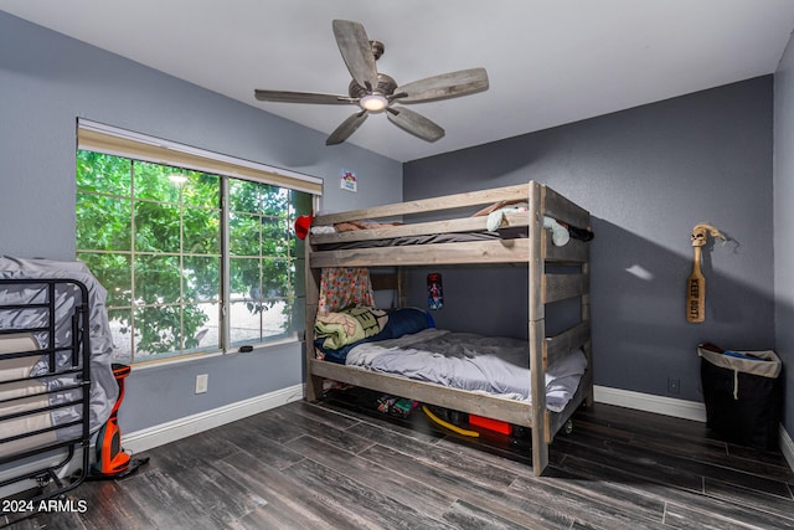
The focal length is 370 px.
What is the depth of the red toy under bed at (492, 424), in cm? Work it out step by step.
Endpoints: (468, 419), (512, 430)
Physical size ~ 30.3 cm
Size in the image = sqrt((512 - 468)**2 + (430 - 419)**2) = 45 px
Distance = focal length * physical size / size in the image = 370 * 30.3 / 45 = 249.1 cm
